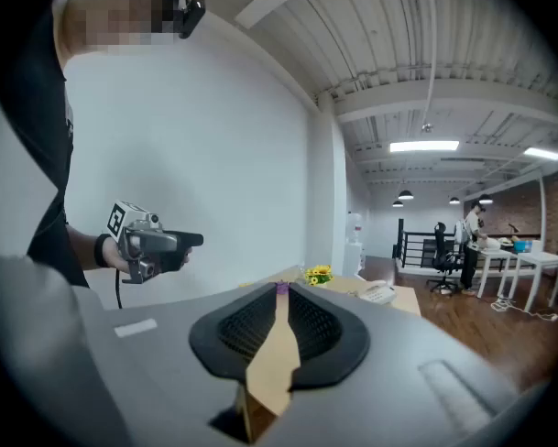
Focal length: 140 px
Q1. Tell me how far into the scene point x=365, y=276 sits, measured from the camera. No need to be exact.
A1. Approximately 105 in.

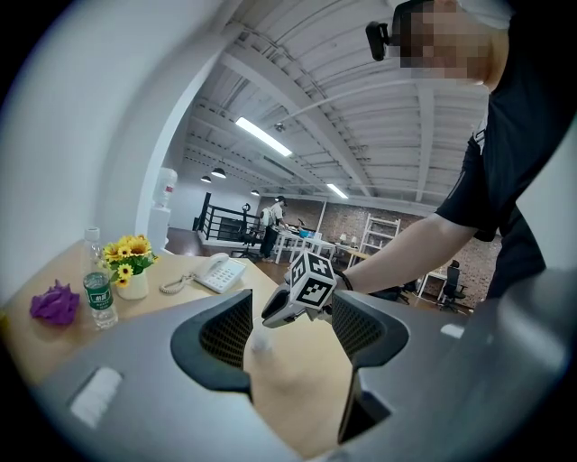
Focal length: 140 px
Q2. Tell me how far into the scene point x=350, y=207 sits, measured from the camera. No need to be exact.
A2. Approximately 188 in.

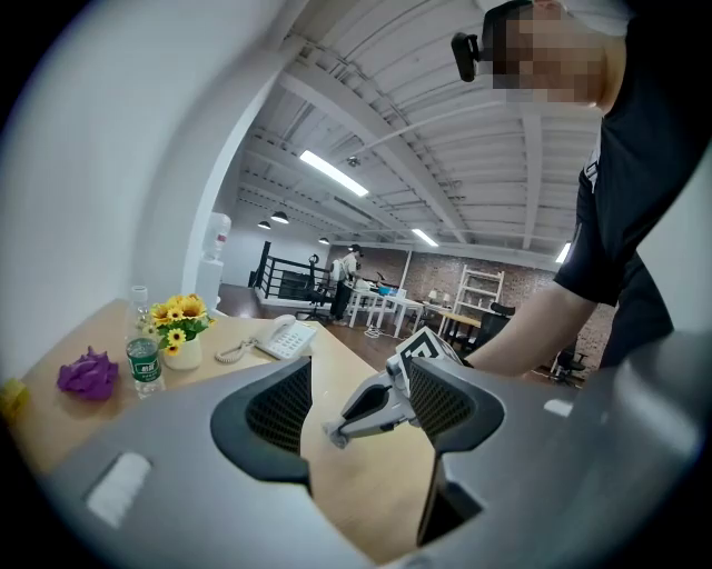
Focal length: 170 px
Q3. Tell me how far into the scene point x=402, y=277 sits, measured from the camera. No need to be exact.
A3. Approximately 205 in.

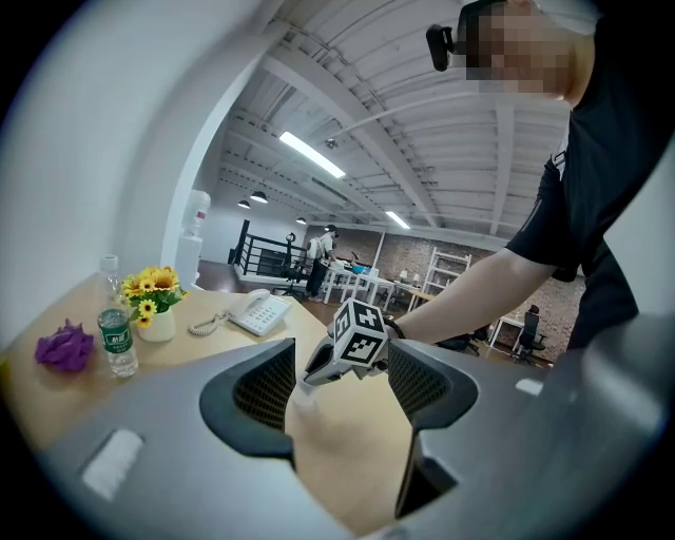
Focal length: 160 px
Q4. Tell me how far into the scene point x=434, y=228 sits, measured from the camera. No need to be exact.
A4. Approximately 167 in.

